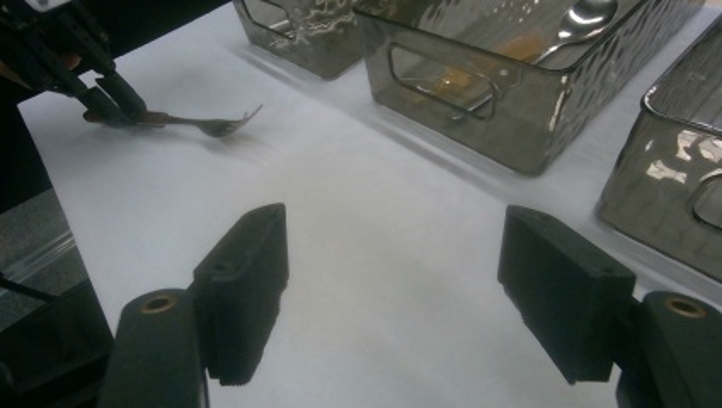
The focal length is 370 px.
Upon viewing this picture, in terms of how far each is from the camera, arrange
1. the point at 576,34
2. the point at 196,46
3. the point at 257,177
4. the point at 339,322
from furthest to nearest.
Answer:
the point at 196,46
the point at 576,34
the point at 257,177
the point at 339,322

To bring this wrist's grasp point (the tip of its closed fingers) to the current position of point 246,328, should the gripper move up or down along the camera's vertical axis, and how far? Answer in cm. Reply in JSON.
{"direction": "down", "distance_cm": 1.7}

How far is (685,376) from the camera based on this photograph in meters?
0.050

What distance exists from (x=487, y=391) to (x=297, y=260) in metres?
0.124

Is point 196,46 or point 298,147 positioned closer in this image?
point 298,147

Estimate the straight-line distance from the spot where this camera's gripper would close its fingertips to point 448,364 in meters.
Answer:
0.099

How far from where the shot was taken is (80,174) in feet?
1.046

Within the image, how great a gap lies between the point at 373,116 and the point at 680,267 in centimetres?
21.3

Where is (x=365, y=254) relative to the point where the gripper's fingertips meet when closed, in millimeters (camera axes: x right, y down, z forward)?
(-6, 23, 108)

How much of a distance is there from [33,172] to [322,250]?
144.3 cm

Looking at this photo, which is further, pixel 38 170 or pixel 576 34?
pixel 38 170

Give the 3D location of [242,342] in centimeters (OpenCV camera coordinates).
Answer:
(-2.2, 2.6, 7.0)

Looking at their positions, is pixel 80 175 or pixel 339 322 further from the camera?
pixel 80 175

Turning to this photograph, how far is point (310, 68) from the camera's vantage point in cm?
34.8

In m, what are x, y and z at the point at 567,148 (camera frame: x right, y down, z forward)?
(0.136, -0.036, 0.242)

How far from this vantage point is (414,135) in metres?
0.276

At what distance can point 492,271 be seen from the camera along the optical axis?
0.654ft

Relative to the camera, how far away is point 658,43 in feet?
0.868

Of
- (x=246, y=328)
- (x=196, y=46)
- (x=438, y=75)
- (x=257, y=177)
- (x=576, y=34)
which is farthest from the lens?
(x=196, y=46)

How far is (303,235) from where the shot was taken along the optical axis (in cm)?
23.6

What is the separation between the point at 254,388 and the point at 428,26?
0.297m

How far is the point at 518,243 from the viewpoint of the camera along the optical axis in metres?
0.092

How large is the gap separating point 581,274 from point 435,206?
163 millimetres

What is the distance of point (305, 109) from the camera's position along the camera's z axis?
32.0 cm

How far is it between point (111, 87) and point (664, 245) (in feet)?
1.363

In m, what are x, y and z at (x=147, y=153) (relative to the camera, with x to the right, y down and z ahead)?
(-0.186, -0.044, 0.321)

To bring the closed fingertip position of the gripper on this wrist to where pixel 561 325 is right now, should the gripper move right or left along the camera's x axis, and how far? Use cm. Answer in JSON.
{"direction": "right", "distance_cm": 3.3}
